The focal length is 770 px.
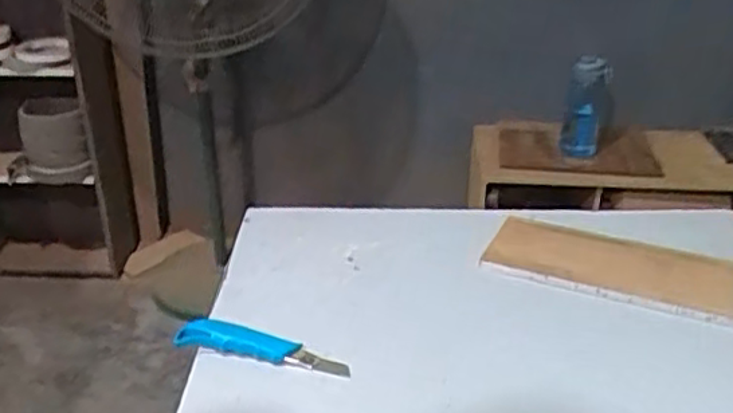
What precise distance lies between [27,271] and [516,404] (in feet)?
7.68

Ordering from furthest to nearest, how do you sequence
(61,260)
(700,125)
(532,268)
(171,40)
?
(61,260), (700,125), (171,40), (532,268)

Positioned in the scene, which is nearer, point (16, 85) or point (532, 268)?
point (532, 268)

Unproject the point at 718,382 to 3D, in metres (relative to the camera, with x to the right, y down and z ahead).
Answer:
(0.345, 0.173, 0.755)

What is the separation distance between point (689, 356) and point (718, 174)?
1.59 m

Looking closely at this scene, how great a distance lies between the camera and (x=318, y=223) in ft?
3.54

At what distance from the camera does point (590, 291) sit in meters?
0.93

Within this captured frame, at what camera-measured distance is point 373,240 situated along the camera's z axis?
1013 millimetres

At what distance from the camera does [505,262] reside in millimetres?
977

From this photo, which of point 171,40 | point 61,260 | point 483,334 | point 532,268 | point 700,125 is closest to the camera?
point 483,334

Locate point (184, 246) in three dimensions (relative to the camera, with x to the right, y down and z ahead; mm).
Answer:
(-632, 138, 2674)

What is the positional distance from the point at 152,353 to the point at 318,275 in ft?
4.64

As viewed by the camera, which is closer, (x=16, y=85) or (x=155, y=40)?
(x=155, y=40)

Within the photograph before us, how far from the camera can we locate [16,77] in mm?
2398

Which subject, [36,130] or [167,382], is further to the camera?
[36,130]

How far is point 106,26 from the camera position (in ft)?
7.30

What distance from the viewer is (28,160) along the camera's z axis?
2.54m

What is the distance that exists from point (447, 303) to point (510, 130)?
151.0 centimetres

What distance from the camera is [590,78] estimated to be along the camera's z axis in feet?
7.11

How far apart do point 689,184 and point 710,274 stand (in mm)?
1432

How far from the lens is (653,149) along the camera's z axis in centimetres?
221.3

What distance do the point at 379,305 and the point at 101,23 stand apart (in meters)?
1.67

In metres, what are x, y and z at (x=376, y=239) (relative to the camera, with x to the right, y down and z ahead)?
(0.013, 0.043, 1.015)
